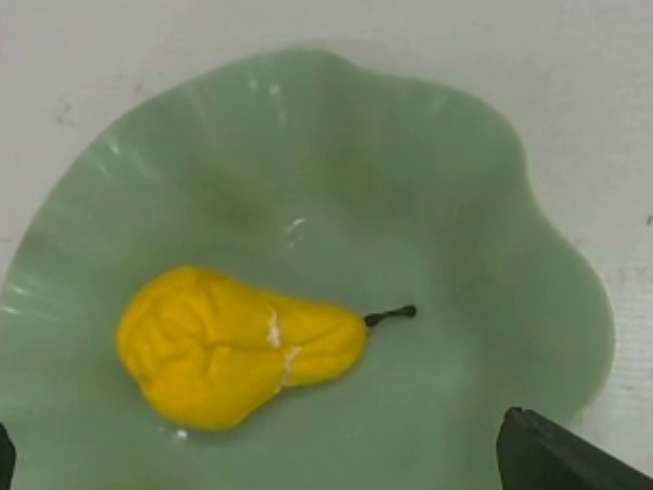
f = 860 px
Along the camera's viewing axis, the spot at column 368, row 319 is 329 millimetres out.
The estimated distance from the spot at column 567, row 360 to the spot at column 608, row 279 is 69 millimetres.
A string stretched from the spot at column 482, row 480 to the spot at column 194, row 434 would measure 119 millimetres.
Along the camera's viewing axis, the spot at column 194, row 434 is 345 millimetres out.
